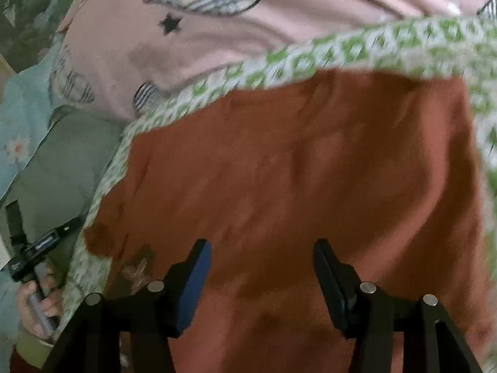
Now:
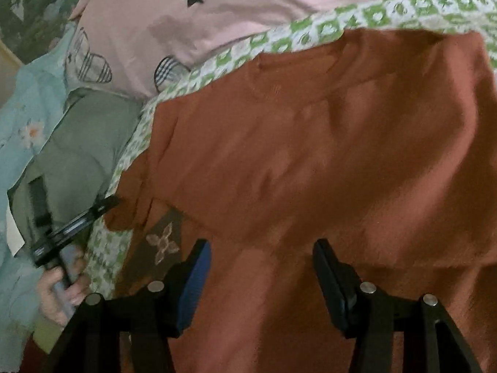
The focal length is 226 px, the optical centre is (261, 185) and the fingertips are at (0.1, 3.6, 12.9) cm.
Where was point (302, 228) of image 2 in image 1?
[260, 282]
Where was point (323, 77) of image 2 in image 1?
[293, 119]
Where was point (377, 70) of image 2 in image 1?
[345, 119]
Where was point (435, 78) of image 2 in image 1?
[407, 132]
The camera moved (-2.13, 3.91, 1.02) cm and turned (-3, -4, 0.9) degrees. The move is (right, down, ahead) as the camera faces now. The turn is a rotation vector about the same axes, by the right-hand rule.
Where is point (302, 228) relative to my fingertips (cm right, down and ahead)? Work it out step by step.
Match in image 1: (260, 282)
Lens distortion: too large to triangulate
Estimated depth ≈ 18.2 cm
Right of the camera = (x - centre x) · depth / focal length = (302 - 261) · 18.2 / 226 = 3.3 cm
Down from the camera = (y - centre y) · depth / focal length = (228 - 185) · 18.2 / 226 = 3.5 cm
Offset = (right, down, depth) - fingertips = (3.3, 3.5, 18.2) - (0.1, 3.6, 12.9) = (3.2, -0.1, 5.3) cm
Would closing now pinch that exact spot? no
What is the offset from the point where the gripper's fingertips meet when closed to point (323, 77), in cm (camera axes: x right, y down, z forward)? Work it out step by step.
Match in image 1: (293, 119)
Lens distortion: too large to triangulate
Estimated depth ≈ 23.3 cm
Right of the camera ≈ 7.3 cm
Down from the camera ≈ -12.6 cm
Offset = (right, down, depth) - fingertips = (7.3, -12.6, 23.3) - (0.1, 3.6, 12.9) = (7.2, -16.2, 10.4) cm
Would closing now pinch that exact spot? no
